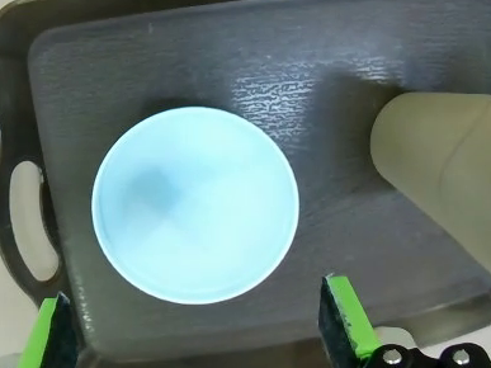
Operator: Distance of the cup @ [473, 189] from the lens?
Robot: 15.8 centimetres.
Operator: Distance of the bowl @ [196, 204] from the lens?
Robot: 28.4 centimetres.
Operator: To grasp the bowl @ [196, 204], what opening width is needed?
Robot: 11.4 centimetres.
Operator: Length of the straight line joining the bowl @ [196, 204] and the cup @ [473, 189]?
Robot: 16.7 centimetres.
